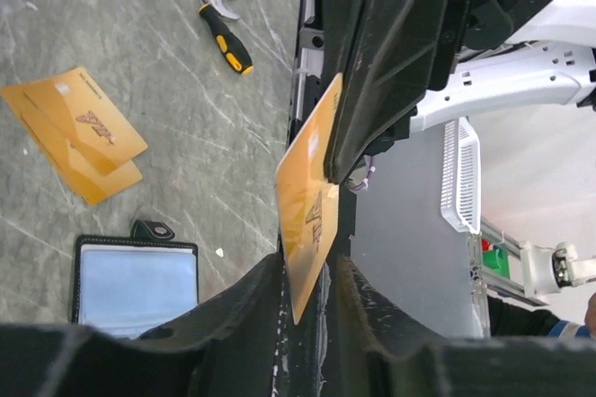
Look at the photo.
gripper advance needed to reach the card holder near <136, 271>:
9 cm.
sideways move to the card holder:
15 cm left.
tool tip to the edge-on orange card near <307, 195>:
3 cm.
